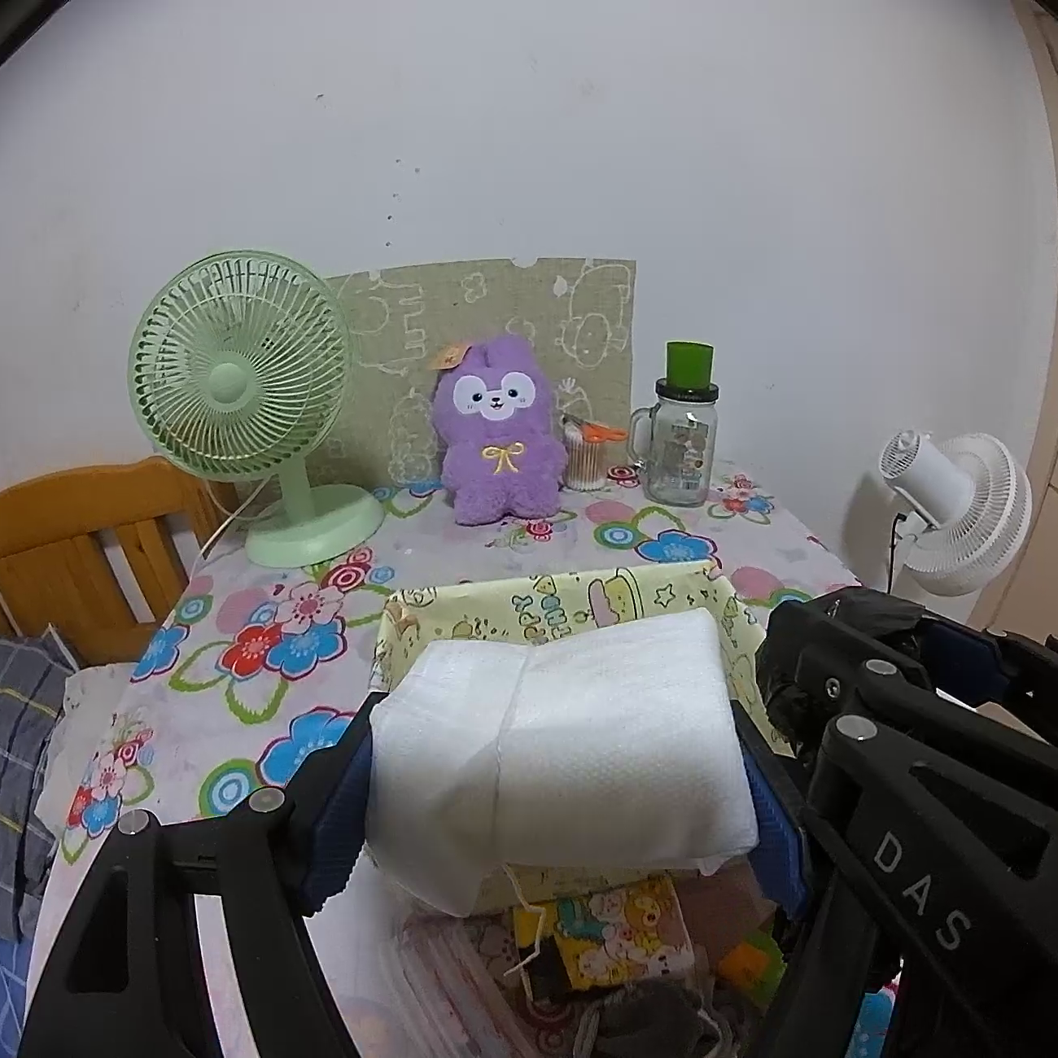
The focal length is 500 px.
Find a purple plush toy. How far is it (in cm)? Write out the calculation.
Location: (503, 465)
Opposite edges: (443, 439), (551, 421)
Apparent size = √((551 − 443)² + (439 − 421)²) = 109 px
Physical size ≈ 12.1 cm
Depth = focal length × physical size ÷ apparent size = 500 × 12.1 ÷ 109 = 55.5 cm
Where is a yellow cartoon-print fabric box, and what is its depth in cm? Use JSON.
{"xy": [548, 608], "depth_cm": 28.6}
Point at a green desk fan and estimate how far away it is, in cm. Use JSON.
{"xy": [241, 354], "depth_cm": 32.1}
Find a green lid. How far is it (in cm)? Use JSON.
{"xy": [688, 358], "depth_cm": 48.6}
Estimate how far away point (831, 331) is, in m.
0.616
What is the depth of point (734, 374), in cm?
63.9
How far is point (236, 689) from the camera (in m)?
0.331
